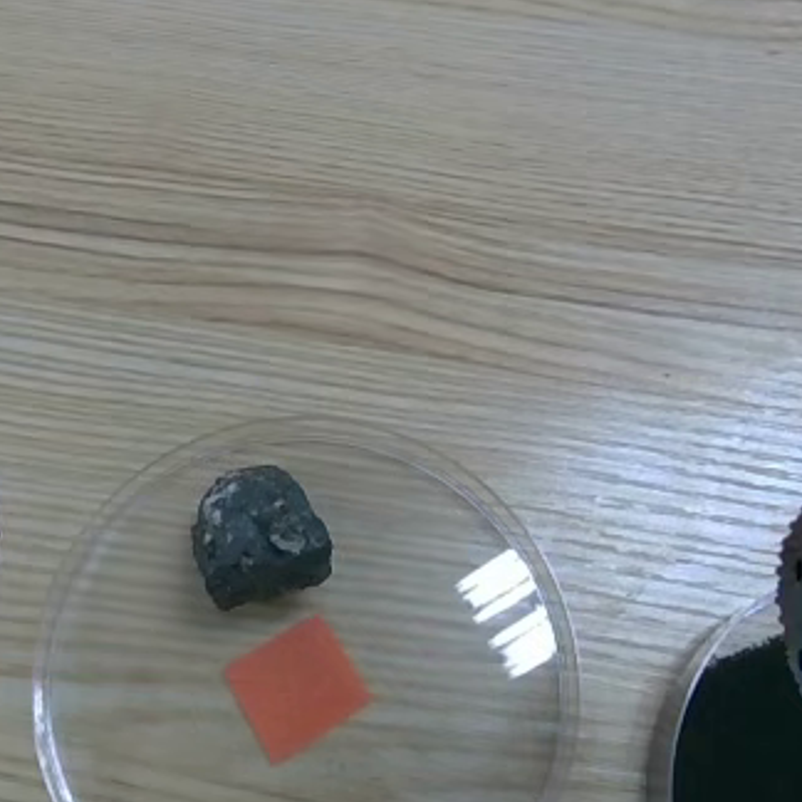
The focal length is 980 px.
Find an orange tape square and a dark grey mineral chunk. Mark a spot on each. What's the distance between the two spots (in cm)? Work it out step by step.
Orange tape square: pixel (300, 686), depth ≈ 17.1 cm
Dark grey mineral chunk: pixel (261, 543), depth ≈ 16.6 cm
Offset in the image plane ≈ 2.6 cm
Depth offset = 17.1 − 16.6 = 0.5 cm
Straight-line distance = √(offset in the image plane² + depth offset²) = √(2.6² + 0.5²) = 2.6 cm
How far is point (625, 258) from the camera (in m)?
0.19
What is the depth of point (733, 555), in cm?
17.6
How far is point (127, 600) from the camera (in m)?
0.18
